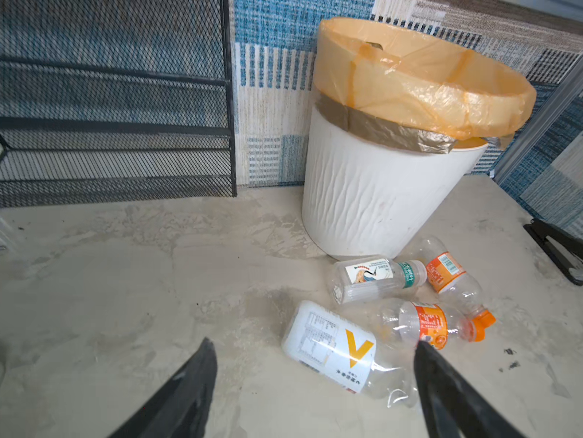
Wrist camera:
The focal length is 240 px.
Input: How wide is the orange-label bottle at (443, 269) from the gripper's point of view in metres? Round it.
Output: 0.05 meters
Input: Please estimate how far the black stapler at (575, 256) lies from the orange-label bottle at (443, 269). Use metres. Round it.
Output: 0.36 meters
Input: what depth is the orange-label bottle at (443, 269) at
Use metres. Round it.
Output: 0.40 meters
